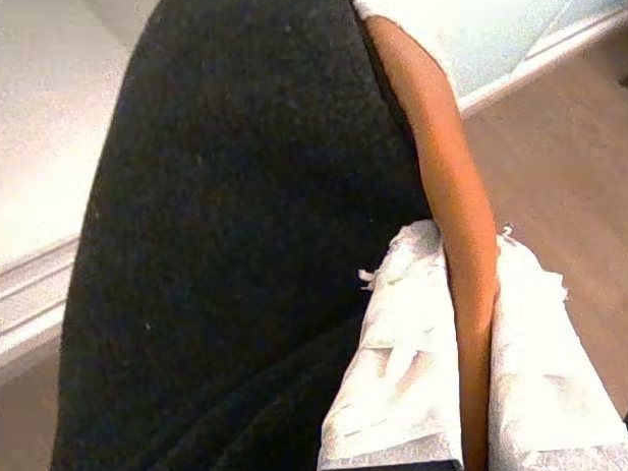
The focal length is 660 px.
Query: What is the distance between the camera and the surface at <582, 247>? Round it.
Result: Close to 151 cm.
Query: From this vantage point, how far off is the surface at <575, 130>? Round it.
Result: Roughly 178 cm.
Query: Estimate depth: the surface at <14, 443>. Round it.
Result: I'd estimate 85 cm.
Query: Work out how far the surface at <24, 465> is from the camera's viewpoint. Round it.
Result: I'd say 85 cm.
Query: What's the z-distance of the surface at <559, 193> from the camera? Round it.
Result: Its depth is about 160 cm.
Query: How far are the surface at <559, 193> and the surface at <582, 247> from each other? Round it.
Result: Around 16 cm, point to point.
